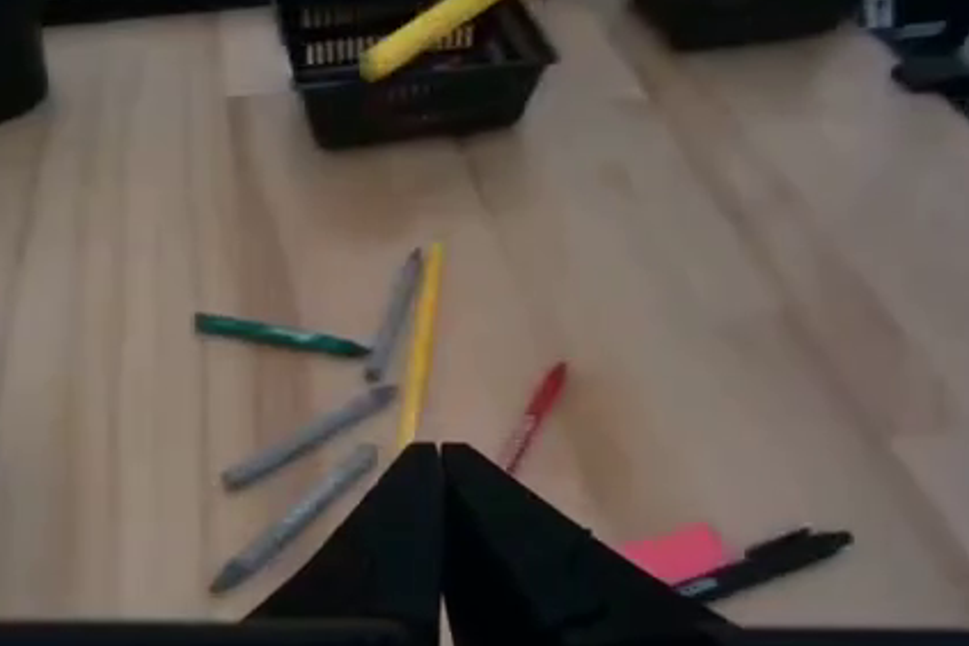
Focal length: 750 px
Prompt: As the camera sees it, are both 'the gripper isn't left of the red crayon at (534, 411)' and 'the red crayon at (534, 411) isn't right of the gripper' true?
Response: No.

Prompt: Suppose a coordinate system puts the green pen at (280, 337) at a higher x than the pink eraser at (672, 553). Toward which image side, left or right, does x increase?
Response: Left.

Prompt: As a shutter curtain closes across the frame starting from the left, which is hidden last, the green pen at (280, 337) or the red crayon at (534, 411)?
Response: The red crayon.

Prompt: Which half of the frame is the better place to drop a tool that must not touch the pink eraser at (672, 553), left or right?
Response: Left.

